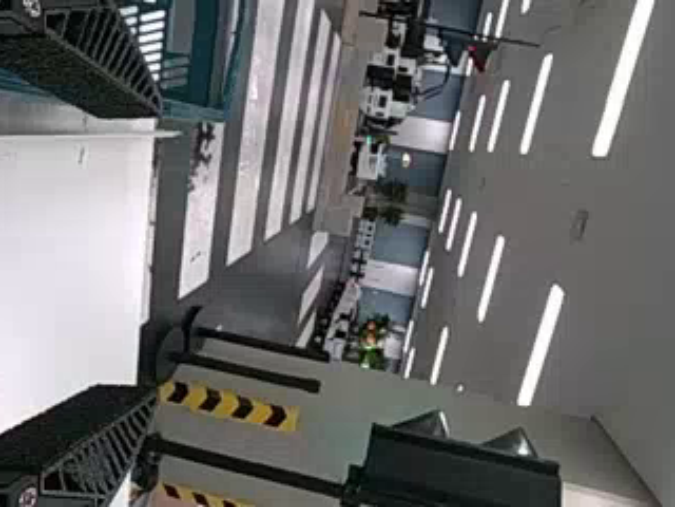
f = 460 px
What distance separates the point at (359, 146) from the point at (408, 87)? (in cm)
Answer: ~166.9 cm.
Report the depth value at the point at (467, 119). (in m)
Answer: ~12.219 m.
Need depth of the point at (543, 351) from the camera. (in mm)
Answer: ~4154 mm.
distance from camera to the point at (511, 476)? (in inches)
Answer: ~66.8 in.
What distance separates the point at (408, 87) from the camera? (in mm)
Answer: ~9383 mm.
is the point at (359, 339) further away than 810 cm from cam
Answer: Yes.
